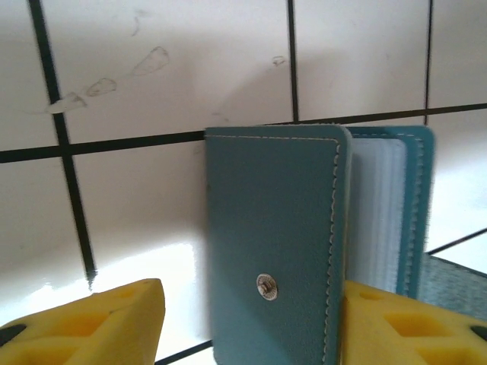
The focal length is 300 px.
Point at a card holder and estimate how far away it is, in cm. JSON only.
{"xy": [281, 192], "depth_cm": 9.0}
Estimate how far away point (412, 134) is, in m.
0.09
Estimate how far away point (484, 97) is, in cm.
21.3
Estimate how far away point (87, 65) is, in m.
0.10
